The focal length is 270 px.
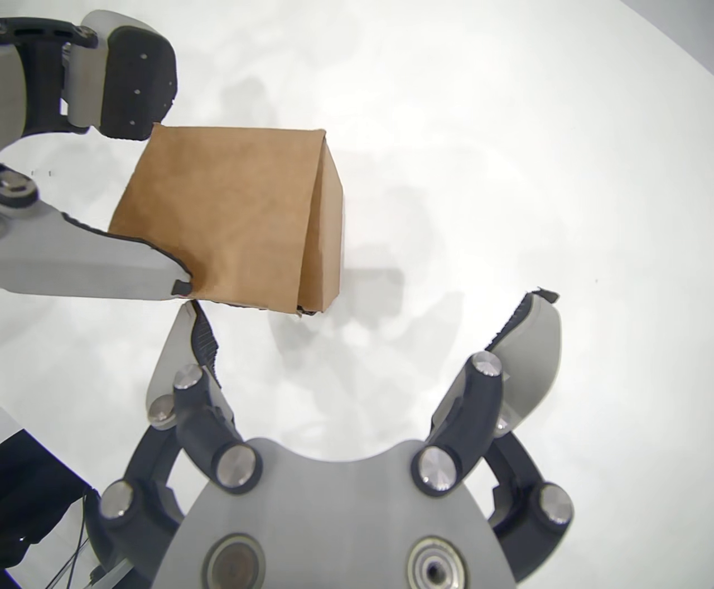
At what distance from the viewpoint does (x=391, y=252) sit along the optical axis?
7.61 inches

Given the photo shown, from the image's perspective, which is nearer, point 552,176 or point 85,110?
point 85,110

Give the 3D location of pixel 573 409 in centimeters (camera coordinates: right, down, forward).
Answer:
(17.2, 9.9, 19.3)

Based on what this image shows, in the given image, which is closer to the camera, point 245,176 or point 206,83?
point 245,176

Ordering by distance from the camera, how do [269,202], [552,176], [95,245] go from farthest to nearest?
1. [552,176]
2. [269,202]
3. [95,245]

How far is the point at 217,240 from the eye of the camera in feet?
0.33

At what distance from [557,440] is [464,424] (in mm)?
206

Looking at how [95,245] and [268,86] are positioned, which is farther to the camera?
[268,86]

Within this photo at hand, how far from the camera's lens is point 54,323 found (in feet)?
0.74

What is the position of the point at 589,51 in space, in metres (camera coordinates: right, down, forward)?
(0.173, -0.165, 0.169)

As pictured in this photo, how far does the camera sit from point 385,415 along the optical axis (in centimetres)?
20.5

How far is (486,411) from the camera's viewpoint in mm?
69

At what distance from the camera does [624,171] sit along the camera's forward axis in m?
0.17

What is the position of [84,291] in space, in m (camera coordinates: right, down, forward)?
(-0.074, 0.003, 0.071)

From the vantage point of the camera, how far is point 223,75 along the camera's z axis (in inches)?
7.53

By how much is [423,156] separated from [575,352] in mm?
182

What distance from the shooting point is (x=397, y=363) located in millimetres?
201

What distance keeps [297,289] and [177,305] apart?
16.8cm

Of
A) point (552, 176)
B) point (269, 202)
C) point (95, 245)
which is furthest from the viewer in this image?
point (552, 176)

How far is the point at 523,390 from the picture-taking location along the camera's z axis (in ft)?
0.24

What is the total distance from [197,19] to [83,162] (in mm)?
148

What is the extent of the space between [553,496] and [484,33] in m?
0.26

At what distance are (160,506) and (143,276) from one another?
2.47 inches
